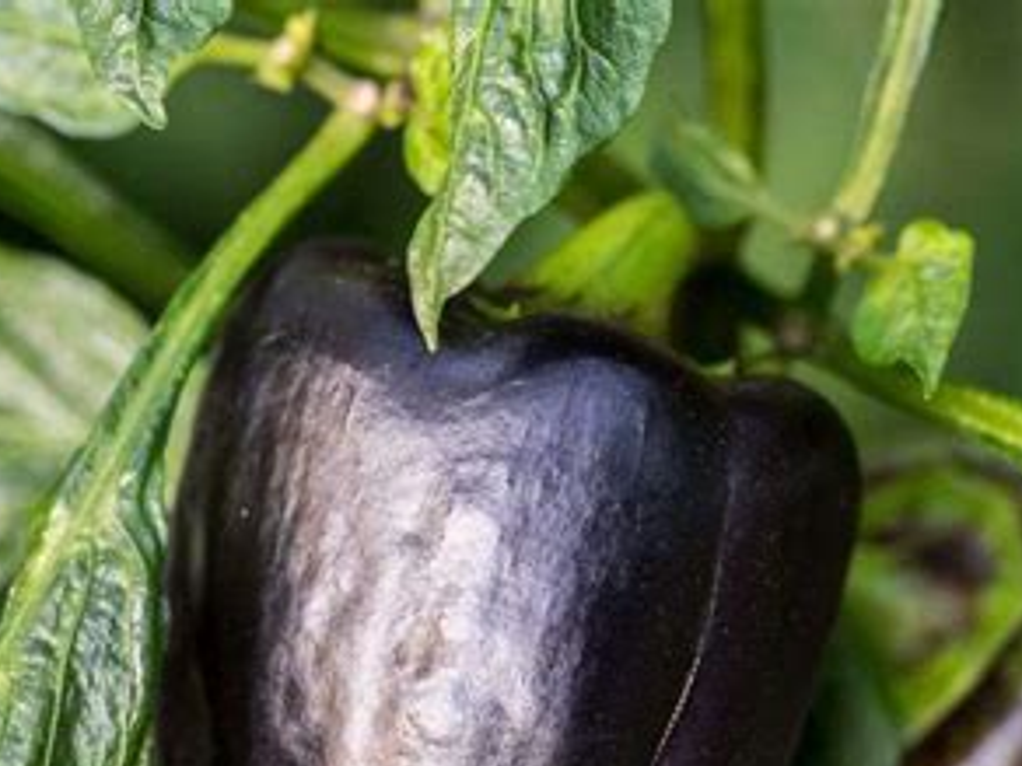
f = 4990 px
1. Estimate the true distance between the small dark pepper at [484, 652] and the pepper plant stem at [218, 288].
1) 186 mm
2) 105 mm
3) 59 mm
3
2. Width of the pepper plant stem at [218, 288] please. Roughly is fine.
5 mm
